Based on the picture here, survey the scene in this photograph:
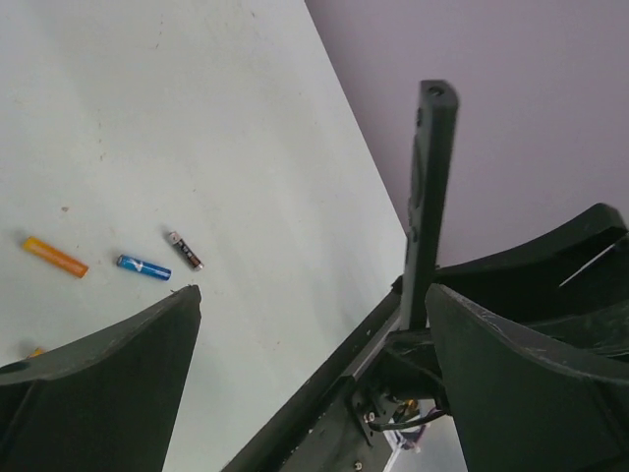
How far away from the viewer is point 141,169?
346 mm

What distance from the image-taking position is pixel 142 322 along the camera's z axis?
0.105m

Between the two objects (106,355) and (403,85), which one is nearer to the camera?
(106,355)

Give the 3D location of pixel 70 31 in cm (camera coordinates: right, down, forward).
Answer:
(-21.6, -18.0, 33.1)

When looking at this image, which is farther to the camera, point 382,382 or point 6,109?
point 382,382

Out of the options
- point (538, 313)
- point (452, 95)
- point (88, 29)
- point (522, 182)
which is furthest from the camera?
point (522, 182)

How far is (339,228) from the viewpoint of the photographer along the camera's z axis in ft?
1.834

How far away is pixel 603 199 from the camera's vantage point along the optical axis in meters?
0.594

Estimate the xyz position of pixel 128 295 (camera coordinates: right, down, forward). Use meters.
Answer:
(-0.152, 0.045, 0.306)

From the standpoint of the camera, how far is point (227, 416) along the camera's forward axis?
34.2 cm

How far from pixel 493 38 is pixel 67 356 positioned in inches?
27.85

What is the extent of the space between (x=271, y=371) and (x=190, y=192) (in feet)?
0.653

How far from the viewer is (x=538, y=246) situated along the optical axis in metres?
0.213

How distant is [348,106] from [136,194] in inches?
18.12

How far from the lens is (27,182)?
27.5 cm

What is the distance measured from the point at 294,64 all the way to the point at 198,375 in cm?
47.5

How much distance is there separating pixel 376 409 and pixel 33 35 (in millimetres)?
513

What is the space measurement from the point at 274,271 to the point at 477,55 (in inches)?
19.47

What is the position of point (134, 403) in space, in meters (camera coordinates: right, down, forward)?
(-0.048, 0.043, 0.099)

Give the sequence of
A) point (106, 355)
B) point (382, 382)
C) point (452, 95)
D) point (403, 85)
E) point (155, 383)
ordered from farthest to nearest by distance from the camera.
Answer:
point (403, 85), point (382, 382), point (452, 95), point (155, 383), point (106, 355)

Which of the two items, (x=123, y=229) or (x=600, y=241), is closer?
(x=600, y=241)

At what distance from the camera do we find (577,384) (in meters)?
0.066

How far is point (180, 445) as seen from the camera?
0.304m
